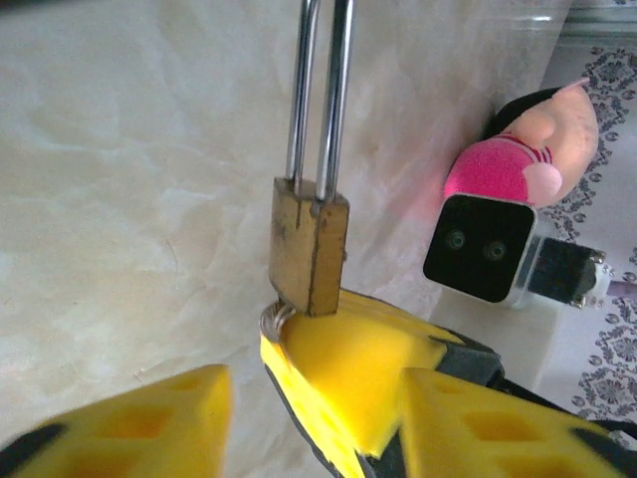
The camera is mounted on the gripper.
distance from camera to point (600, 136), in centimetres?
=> About 54.8 cm from the camera.
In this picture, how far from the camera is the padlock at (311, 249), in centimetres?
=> Its depth is about 7.9 cm.
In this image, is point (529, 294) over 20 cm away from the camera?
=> No.
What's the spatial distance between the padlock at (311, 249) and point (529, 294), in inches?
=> Best guess: 4.7 in.
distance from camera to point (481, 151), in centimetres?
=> Its depth is about 30.7 cm.
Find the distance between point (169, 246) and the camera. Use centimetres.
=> 13.0 cm, roughly.
